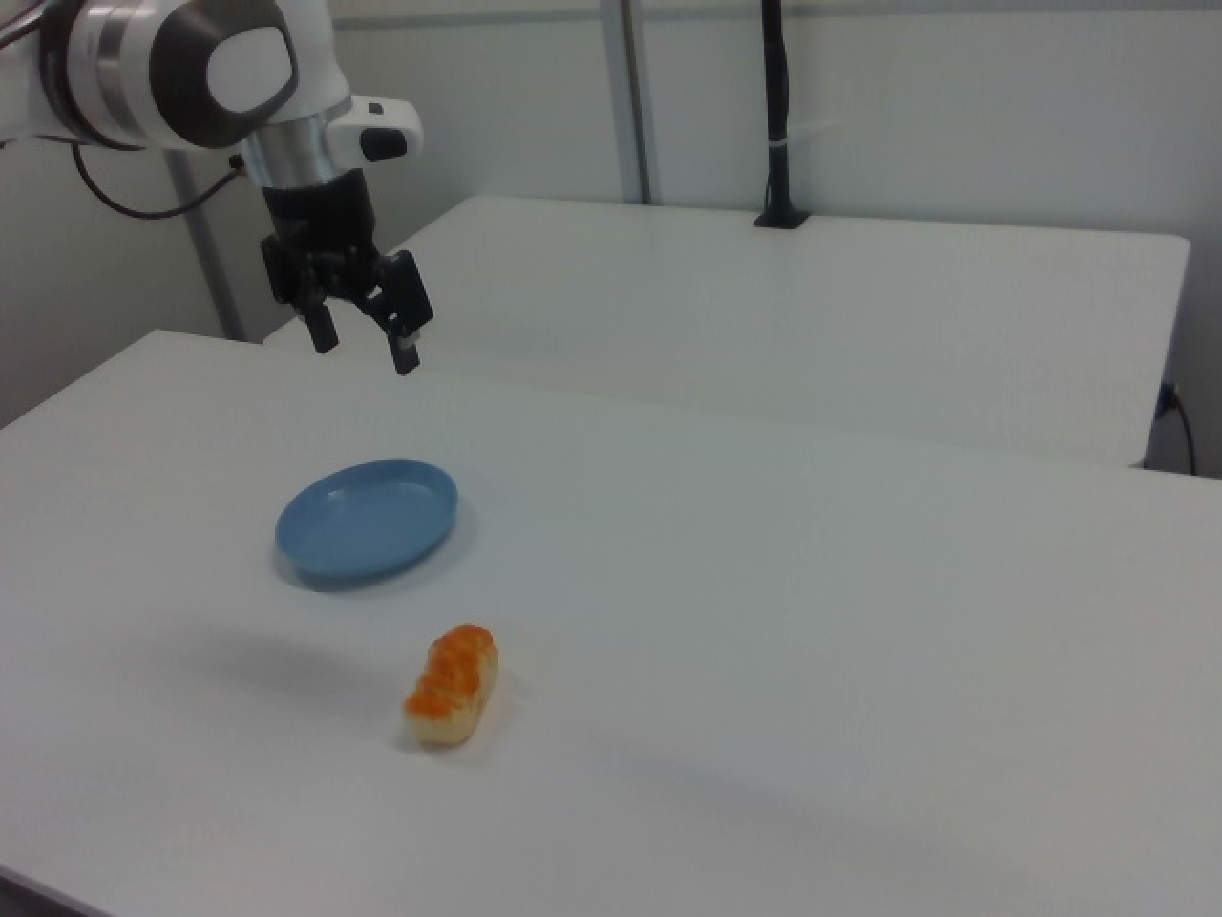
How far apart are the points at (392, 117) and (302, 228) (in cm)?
10.5
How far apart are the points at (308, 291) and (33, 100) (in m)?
0.25
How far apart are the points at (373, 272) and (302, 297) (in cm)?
7.3
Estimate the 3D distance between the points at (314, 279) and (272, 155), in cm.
11.9
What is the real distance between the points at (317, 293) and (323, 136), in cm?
15.9
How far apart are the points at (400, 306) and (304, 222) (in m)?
0.09
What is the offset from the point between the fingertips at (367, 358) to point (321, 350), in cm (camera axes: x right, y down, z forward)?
-4.2, -0.8, 1.4
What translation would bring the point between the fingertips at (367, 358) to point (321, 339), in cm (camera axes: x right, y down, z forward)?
-4.1, -1.7, 1.1
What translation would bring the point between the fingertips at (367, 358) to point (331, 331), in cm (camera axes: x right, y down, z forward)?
-3.5, -2.4, 1.8
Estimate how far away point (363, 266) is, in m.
0.89
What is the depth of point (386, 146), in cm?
84.1
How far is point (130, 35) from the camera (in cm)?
70.4
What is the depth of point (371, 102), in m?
0.86
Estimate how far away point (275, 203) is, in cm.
85.5
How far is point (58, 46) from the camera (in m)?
0.73
